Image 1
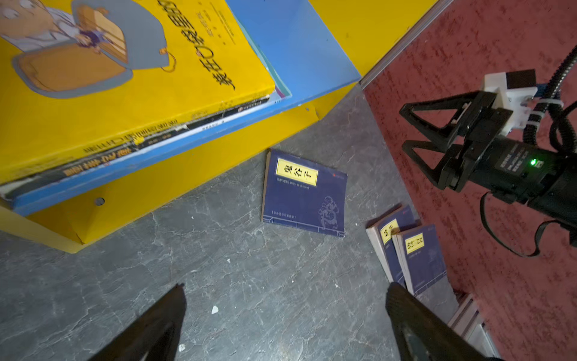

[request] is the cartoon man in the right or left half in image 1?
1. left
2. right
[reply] 1
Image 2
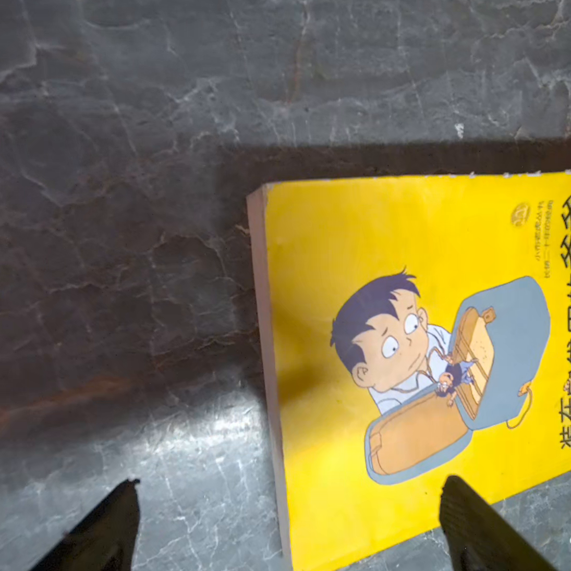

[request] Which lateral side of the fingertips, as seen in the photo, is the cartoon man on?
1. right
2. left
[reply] 1
